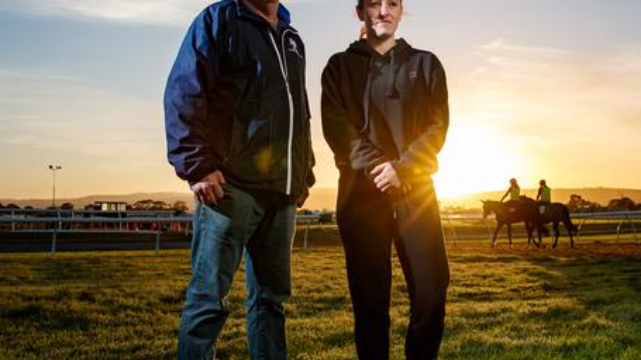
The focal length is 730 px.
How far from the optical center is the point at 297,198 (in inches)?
136

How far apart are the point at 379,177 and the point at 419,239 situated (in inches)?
13.0

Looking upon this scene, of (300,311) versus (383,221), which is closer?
(383,221)

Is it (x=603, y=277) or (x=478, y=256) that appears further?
(x=478, y=256)

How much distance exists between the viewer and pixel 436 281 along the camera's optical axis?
315cm

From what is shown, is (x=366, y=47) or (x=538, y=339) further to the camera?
(x=538, y=339)

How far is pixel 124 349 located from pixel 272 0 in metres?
3.43

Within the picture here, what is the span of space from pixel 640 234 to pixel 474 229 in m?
11.3

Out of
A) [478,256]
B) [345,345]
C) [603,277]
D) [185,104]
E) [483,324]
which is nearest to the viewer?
[185,104]

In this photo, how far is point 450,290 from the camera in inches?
422

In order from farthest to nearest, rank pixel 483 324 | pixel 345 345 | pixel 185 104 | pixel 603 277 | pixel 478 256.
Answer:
pixel 478 256 → pixel 603 277 → pixel 483 324 → pixel 345 345 → pixel 185 104

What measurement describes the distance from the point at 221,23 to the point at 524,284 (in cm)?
932

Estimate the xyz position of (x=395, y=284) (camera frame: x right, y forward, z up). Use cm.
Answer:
(112, 1097, -157)

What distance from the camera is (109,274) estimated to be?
12.8m

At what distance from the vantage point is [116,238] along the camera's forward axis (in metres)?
32.5

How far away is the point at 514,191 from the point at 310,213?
6781 millimetres

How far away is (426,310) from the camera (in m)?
3.15

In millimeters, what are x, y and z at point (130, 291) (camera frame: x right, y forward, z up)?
(-2439, 9569, -1437)

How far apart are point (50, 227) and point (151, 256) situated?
44.4 ft

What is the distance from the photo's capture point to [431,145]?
317 centimetres

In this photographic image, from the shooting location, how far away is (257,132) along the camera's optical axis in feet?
10.5

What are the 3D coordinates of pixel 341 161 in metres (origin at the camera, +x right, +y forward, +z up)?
(0.09, 3.23, 0.08)

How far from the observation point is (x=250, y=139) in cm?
319
